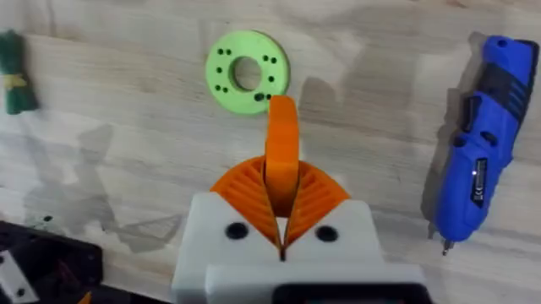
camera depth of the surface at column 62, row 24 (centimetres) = 36.5
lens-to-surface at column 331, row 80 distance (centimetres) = 33.3
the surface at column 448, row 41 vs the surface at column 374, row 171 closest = surface at column 448, row 41
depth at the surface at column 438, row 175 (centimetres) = 34.3
